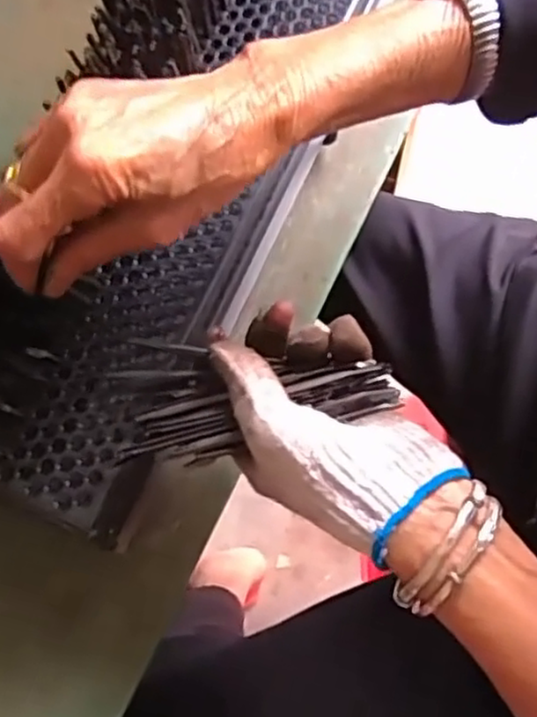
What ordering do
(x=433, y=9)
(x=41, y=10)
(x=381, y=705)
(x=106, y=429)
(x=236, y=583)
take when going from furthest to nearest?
(x=236, y=583), (x=41, y=10), (x=381, y=705), (x=106, y=429), (x=433, y=9)

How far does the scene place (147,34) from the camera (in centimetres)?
38.9

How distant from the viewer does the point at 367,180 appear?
49.1 centimetres

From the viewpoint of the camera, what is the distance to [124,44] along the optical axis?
39.1cm

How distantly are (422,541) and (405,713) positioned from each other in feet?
0.867

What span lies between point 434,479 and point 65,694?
0.892 ft

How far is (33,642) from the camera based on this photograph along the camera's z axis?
433 millimetres

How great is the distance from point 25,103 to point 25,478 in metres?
0.336

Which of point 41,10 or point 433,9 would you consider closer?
point 433,9

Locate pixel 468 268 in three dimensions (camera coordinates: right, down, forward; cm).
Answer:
(15.5, -7.1, 53.6)

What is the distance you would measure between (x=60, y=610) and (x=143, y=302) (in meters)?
0.197

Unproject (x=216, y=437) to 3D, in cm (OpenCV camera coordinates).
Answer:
(-2.5, 3.7, 34.0)

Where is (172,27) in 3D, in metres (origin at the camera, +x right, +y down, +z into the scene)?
(-0.054, -0.188, 0.387)

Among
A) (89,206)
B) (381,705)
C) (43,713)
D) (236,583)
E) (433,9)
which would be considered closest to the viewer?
(89,206)

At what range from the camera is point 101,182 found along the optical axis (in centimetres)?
27.0

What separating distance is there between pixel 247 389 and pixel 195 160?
0.108m

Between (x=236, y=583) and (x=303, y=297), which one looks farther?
(x=236, y=583)

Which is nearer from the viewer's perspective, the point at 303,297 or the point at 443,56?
the point at 443,56

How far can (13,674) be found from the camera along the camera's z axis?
1.411 ft

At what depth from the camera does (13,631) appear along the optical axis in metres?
0.435

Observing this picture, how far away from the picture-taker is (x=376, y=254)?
21.57 inches

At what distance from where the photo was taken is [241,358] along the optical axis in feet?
1.126

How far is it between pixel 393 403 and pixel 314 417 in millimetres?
53
